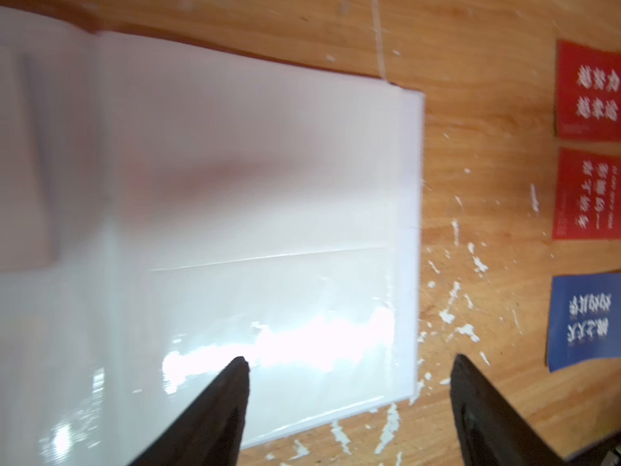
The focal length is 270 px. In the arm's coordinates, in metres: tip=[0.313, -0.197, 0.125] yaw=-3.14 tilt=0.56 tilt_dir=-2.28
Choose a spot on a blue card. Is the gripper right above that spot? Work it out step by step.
Blue card: pixel (591, 298)
Going straight down, the gripper lands at: (290, 287)
Offset right in the picture ≈ 0.363 m
Offset up in the picture ≈ -0.055 m
Picture right, in the arm's axes = (cos(yaw), sin(yaw)) = (cos(-3.14), sin(-3.14)) = (-1.000, -0.002)
Picture up, in the arm's axes = (-sin(yaw), cos(yaw)) = (0.002, -1.000)
Move = offset right × picture right + offset up × picture up = 0.363 × (-1.000, -0.002) + (-0.055) × (0.002, -1.000) = (-0.363, 0.054) m
Target = tip + move = (0.313, -0.197) + (-0.363, 0.054) = (-0.050, -0.143) m
Length of the move = √((-0.363)² + 0.054²) = 0.367 m
Lined up (within 0.02 m)? 0.367 ≥ 0.02, so no
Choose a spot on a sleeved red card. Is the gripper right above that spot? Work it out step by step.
Sleeved red card: pixel (599, 81)
Going straight down, the gripper lands at: (290, 287)
Offset right in the picture ≈ 0.347 m
Offset up in the picture ≈ 0.182 m
Picture right, in the arm's axes = (cos(yaw), sin(yaw)) = (cos(-3.14), sin(-3.14)) = (-1.000, -0.002)
Picture up, in the arm's axes = (-sin(yaw), cos(yaw)) = (0.002, -1.000)
Move = offset right × picture right + offset up × picture up = 0.347 × (-1.000, -0.002) + 0.182 × (0.002, -1.000) = (-0.347, -0.183) m
Target = tip + move = (0.313, -0.197) + (-0.347, -0.183) = (-0.034, -0.380) m
Length of the move = √((-0.347)² + (-0.183)²) = 0.392 m
Lined up (within 0.02 m)? 0.392 ≥ 0.02, so no
